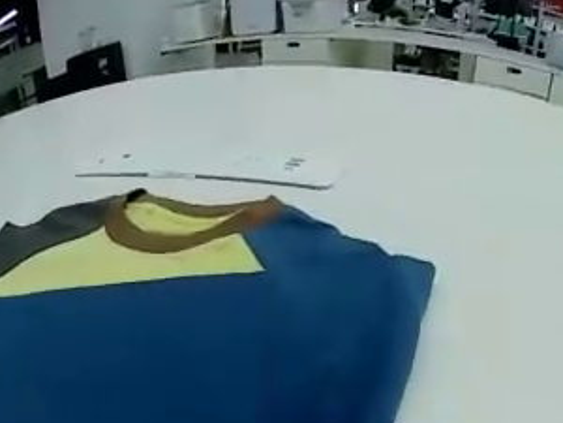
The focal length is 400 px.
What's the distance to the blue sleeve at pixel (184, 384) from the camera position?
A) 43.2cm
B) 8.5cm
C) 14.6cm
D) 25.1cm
C
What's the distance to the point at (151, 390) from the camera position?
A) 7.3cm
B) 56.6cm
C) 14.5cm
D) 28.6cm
C
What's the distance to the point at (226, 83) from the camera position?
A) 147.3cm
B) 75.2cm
B
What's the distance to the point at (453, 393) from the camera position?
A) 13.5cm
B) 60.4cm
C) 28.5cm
A
